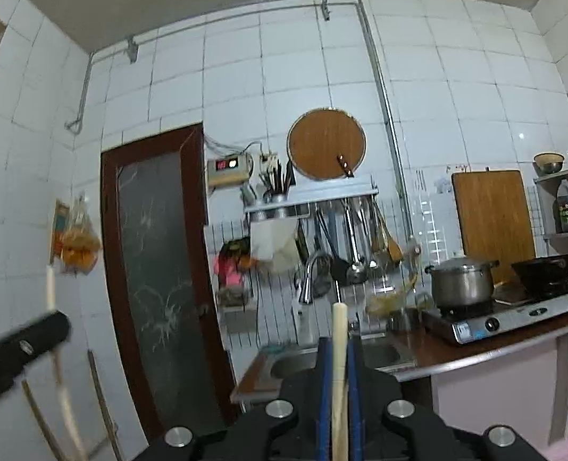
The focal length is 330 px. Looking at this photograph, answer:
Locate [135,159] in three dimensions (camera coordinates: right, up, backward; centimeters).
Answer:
(-82.7, 39.8, -165.0)

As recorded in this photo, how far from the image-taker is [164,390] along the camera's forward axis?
1538mm

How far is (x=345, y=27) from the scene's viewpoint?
1606mm

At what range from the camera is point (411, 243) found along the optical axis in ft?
4.53

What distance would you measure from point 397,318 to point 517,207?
2.869ft

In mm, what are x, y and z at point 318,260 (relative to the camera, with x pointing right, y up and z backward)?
(139, -121, -1321)

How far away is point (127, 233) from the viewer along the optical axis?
1.63m

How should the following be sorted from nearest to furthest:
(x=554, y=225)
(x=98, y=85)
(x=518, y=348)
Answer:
(x=518, y=348) → (x=554, y=225) → (x=98, y=85)

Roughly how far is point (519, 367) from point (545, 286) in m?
0.38

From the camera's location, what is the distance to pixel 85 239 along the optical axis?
1527 millimetres

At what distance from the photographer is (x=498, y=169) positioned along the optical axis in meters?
1.43

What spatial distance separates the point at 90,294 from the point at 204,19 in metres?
1.74

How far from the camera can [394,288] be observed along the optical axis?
139.2 centimetres

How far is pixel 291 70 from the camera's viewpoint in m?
1.60

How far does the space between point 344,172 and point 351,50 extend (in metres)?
0.74

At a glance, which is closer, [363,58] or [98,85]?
[363,58]

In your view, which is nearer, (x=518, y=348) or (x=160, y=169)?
(x=518, y=348)

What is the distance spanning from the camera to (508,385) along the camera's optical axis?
84.7cm

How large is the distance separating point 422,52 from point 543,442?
2080 millimetres

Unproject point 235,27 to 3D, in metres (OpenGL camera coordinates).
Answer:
(-0.335, 1.208, -1.671)

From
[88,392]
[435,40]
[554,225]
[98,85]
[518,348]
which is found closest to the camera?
[518,348]

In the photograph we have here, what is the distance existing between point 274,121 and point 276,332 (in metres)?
1.01
